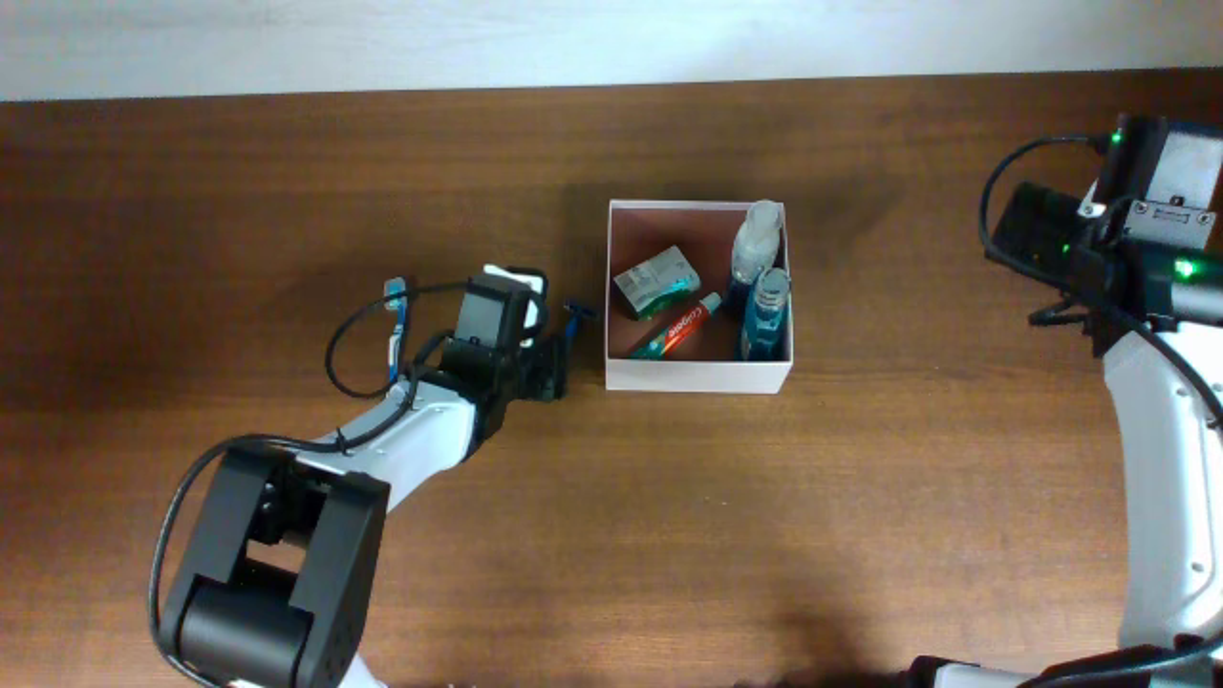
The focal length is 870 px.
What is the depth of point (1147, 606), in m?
0.43
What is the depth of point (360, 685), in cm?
60.6
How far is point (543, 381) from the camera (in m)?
0.85
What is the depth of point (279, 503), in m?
0.50
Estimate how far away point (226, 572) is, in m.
0.46
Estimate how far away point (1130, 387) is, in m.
0.48
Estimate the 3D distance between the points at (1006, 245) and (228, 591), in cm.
60.9
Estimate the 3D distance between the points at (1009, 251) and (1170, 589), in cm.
34.6
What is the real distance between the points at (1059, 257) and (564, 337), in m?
0.44
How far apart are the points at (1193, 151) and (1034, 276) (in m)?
0.17
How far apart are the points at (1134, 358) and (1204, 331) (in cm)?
3.6
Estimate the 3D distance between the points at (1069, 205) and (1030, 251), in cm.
4.2
